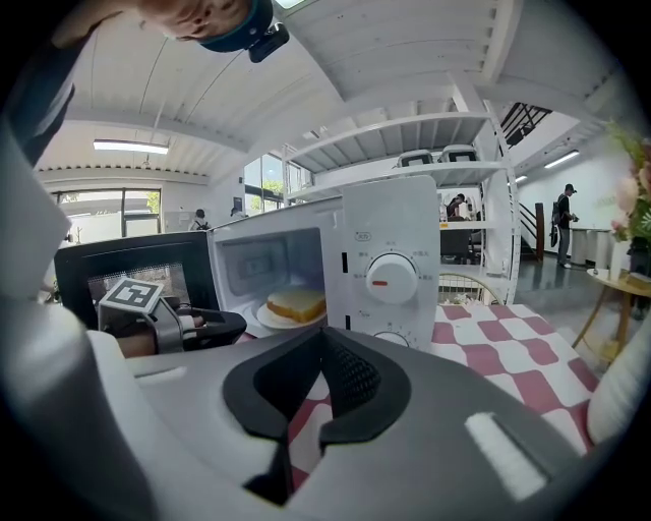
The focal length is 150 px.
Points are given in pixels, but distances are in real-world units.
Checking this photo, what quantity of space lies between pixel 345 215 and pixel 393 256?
0.178 feet

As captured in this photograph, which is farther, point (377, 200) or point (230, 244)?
point (230, 244)

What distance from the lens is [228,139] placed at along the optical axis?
6.803ft

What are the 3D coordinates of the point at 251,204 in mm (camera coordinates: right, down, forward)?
(-2131, -1466, 4195)

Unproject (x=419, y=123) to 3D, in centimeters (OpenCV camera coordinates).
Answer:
(76.7, -104.6, 89.8)

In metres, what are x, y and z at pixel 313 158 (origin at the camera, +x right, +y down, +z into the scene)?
(-0.112, -1.039, 1.521)

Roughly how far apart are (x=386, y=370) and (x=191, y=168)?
4489mm

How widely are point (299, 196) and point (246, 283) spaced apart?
4.340 ft

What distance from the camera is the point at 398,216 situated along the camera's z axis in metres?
0.113

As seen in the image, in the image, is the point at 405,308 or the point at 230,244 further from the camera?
the point at 230,244

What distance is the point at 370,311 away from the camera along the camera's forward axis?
13.5 centimetres

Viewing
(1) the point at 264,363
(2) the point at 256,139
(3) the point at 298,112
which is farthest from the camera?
(2) the point at 256,139

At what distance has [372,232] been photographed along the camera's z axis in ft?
0.408

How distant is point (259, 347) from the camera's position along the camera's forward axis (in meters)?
0.072

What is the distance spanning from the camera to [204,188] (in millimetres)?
3125

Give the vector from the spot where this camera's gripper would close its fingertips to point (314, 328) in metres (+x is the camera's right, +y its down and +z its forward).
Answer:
(0.001, -0.002, -0.007)

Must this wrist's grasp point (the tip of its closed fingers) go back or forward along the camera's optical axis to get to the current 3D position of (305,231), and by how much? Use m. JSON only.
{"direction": "forward", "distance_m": 0.091}

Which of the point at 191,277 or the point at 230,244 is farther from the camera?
the point at 230,244

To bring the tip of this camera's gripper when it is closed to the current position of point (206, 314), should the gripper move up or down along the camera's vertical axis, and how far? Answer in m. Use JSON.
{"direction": "down", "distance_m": 0.026}

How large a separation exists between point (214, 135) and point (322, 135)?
202.6 cm

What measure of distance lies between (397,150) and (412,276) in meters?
1.814

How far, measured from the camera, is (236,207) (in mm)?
3843

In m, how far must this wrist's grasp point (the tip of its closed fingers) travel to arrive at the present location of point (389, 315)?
0.068

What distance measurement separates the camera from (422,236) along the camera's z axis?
10.7cm

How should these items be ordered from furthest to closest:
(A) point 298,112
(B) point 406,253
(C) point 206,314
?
(A) point 298,112
(C) point 206,314
(B) point 406,253

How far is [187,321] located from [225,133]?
3180mm

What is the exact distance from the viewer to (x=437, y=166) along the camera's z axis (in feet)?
2.857
